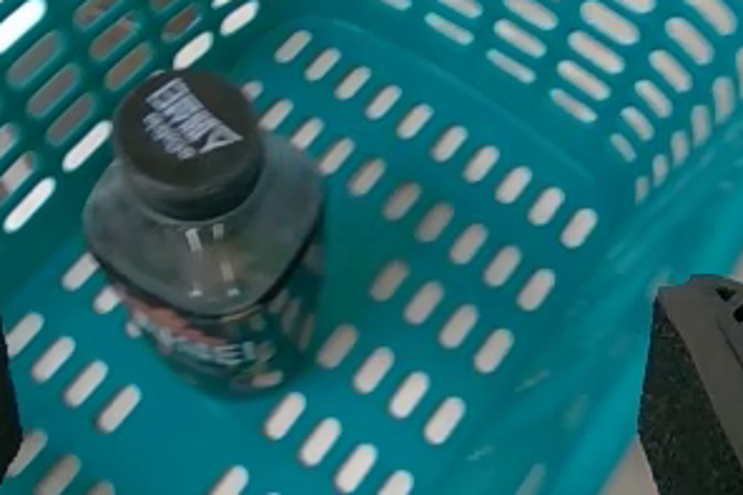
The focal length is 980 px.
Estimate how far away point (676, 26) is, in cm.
37.0
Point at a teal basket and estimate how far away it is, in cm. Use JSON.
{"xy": [553, 6], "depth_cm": 40.7}
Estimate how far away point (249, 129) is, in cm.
26.6
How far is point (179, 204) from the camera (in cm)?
26.2
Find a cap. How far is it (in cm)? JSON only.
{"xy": [189, 152], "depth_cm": 26.1}
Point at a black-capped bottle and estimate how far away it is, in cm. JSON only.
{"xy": [202, 222], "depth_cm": 27.3}
